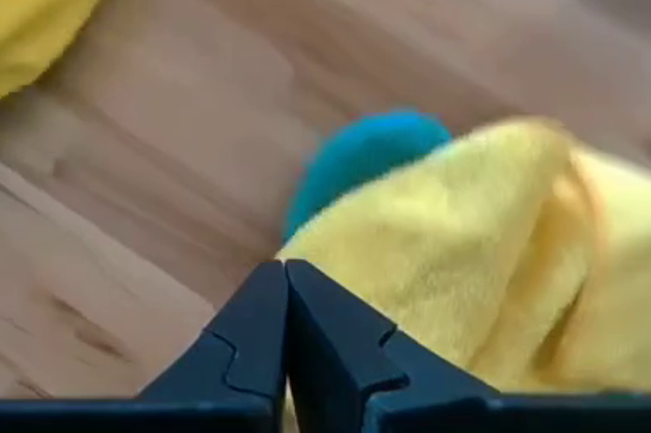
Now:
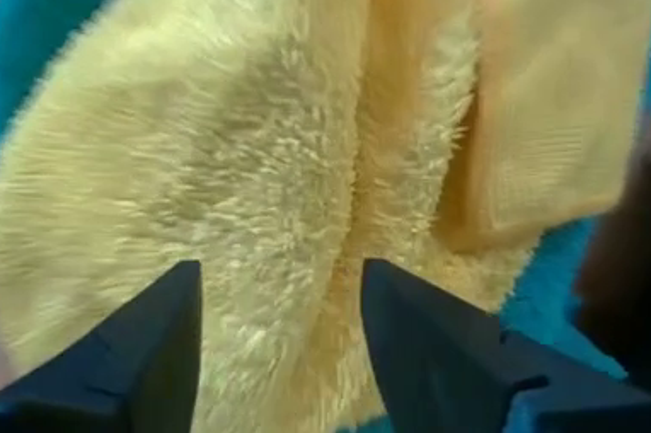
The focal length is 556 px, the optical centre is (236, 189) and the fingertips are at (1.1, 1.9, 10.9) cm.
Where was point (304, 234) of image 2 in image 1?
[461, 334]
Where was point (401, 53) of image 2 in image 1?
[543, 258]
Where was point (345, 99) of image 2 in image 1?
[505, 274]
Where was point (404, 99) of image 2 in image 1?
[537, 284]
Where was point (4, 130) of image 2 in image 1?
[298, 222]
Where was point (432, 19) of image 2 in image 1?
[565, 245]
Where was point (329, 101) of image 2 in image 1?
[497, 273]
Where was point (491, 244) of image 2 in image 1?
[565, 383]
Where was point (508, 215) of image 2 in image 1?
[580, 371]
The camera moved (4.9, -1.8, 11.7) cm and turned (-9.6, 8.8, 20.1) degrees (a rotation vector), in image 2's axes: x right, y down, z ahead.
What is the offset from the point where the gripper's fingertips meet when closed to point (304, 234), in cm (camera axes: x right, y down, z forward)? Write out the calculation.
In image 1: (461, 334)
Lens distortion: small
Without the rotation = (461, 334) rotated by (9.6, -8.8, -20.1) degrees = (383, 169)
Disparity in x = 383 - 304 = 79 px
Pixels from centre = 383 - 236 = 147 px
Depth = (focal length * move right - pixels from centre * move ahead) / disparity = (556 * 4.9 - 147 * 11.7) / 79 = (2724.4 - 1719.9) / 79 = 1004.5 / 79 = 12.7 cm
Right of the camera = (x - centre x) * depth / focal length = (304 - 236) * 12.7 / 556 = 1.6 cm
Down from the camera = (y - centre y) * depth / focal length = (234 - 189) * 12.7 / 556 = 1.0 cm
Offset = (right, down, depth) - fingertips = (1.6, 1.0, 12.7) - (1.1, 1.9, 10.9) = (0.5, -0.9, 1.8) cm
Between the fingers? no
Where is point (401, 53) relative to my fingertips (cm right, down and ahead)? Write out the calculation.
In image 1: (543, 258)
Lens distortion: small, but the parallax is too slight for a reliable depth
Depth by eye: about 12.2 cm
Right of the camera = (x - centre x) * depth / focal length = (401 - 236) * 12.2 / 556 = 3.6 cm
Down from the camera = (y - centre y) * depth / focal length = (53 - 189) * 12.2 / 556 = -3.0 cm
Offset = (right, down, depth) - fingertips = (3.6, -3.0, 12.2) - (1.1, 1.9, 10.9) = (2.5, -4.9, 1.3) cm
Between the fingers? no
